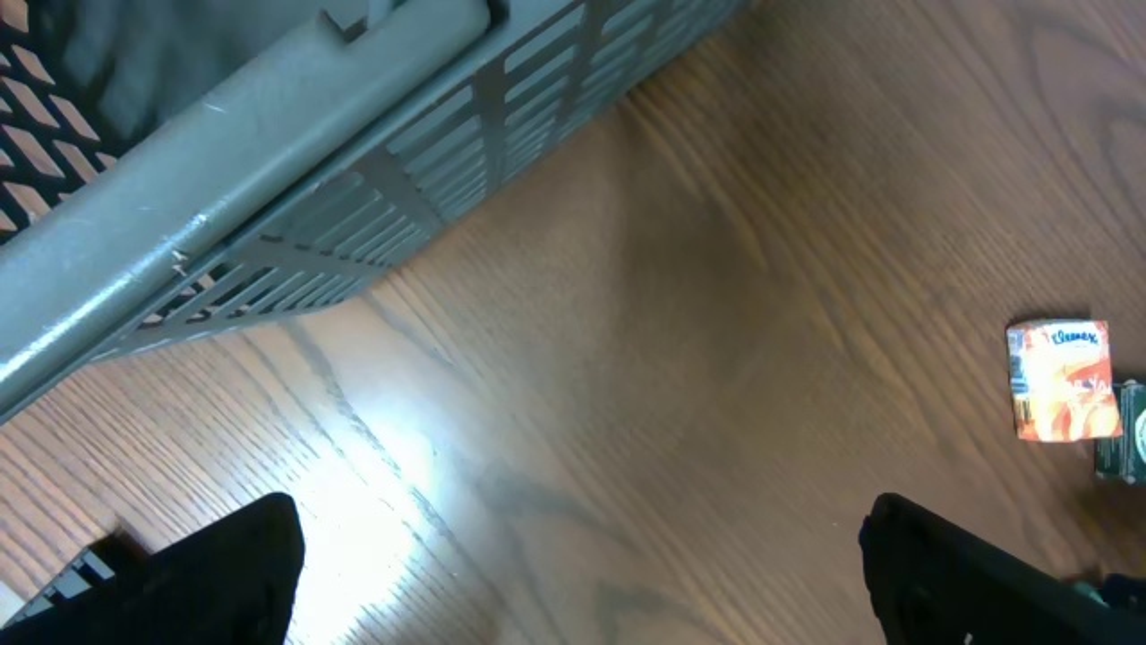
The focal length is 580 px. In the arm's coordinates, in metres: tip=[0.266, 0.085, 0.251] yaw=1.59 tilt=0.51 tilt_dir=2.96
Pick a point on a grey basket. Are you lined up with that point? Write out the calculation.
Grey basket: at (364, 126)
Where the gripper would land: (527, 397)
Gap right in the image ≈ -0.041 m
Gap up in the image ≈ 0.075 m
Image right, in the arm's axes = (cos(yaw), sin(yaw)) = (cos(1.59), sin(1.59)) = (-0.019, 1.000)
Image up, in the arm's axes = (-sin(yaw), cos(yaw)) = (-1.000, -0.019)
Move = gap right × image right + gap up × image up = -0.041 × (-0.019, 1.000) + 0.075 × (-1.000, -0.019) = (-0.074, -0.042) m
Goal = tip + move = (0.266, 0.085) + (-0.074, -0.042) = (0.192, 0.043) m
Length of the move = √((-0.074)² + (-0.042)²) = 0.085 m
Lined up (within 0.02 m)? 0.085 ≥ 0.02, so no
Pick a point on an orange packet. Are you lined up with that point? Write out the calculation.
Orange packet: at (1060, 348)
Where the gripper would land: (527, 397)
Gap right in the image ≈ 0.327 m
Gap up in the image ≈ 0.033 m
Image right, in the arm's axes = (cos(yaw), sin(yaw)) = (cos(1.59), sin(1.59)) = (-0.019, 1.000)
Image up, in the arm's axes = (-sin(yaw), cos(yaw)) = (-1.000, -0.019)
Move = gap right × image right + gap up × image up = 0.327 × (-0.019, 1.000) + 0.033 × (-1.000, -0.019) = (-0.039, 0.326) m
Goal = tip + move = (0.266, 0.085) + (-0.039, 0.326) = (0.227, 0.411) m
Length of the move = √((-0.039)² + 0.326²) = 0.328 m
Lined up (within 0.02 m)? 0.328 ≥ 0.02, so no
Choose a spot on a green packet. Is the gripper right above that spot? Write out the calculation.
Green packet: at (1120, 464)
Where the gripper would land: (527, 397)
Gap right in the image ≈ 0.380 m
Gap up in the image ≈ -0.041 m
Image right, in the arm's axes = (cos(yaw), sin(yaw)) = (cos(1.59), sin(1.59)) = (-0.019, 1.000)
Image up, in the arm's axes = (-sin(yaw), cos(yaw)) = (-1.000, -0.019)
Move = gap right × image right + gap up × image up = 0.380 × (-0.019, 1.000) + (-0.041) × (-1.000, -0.019) = (0.034, 0.381) m
Goal = tip + move = (0.266, 0.085) + (0.034, 0.381) = (0.300, 0.466) m
Length of the move = √(0.034² + 0.381²) = 0.383 m
Lined up (within 0.02 m)? 0.383 ≥ 0.02, so no
